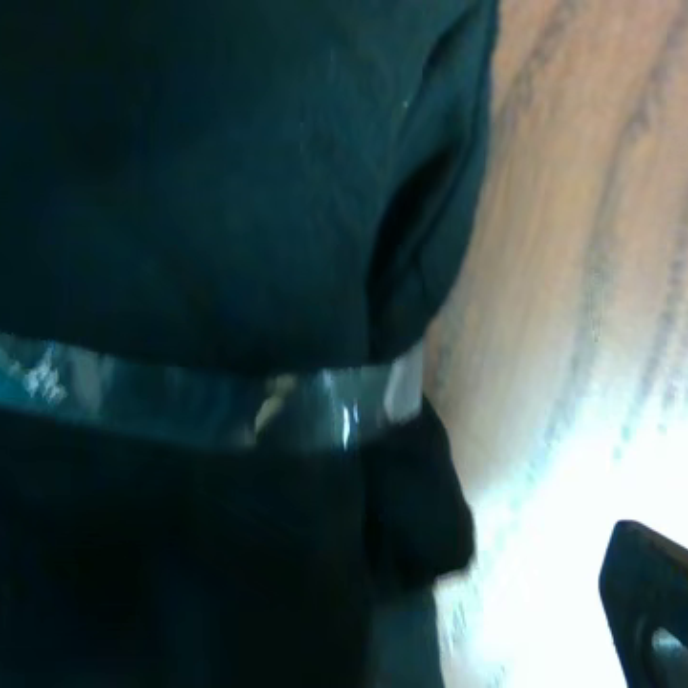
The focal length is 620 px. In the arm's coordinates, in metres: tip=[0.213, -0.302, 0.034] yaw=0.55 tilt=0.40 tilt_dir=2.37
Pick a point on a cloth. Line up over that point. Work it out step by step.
Cloth: pixel (157, 182)
Going straight down, the gripper lands at: (315, 489)
Offset right in the picture ≈ -0.022 m
Offset up in the picture ≈ 0.060 m
Picture right, in the arm's axes = (cos(yaw), sin(yaw)) = (cos(0.55), sin(0.55)) = (0.853, 0.523)
Picture up, in the arm's axes = (-sin(yaw), cos(yaw)) = (-0.523, 0.853)
Move = offset right · picture right + offset up · picture up = -0.022 · (0.853, 0.523) + 0.060 · (-0.523, 0.853) = (-0.050, 0.040) m
Goal = tip + move = (0.213, -0.302) + (-0.050, 0.040) = (0.163, -0.262) m
Length of the move = √((-0.050)² + 0.040²) = 0.064 m
Lined up to begin with (within 0.02 m)? 0.064 ≥ 0.02, so no
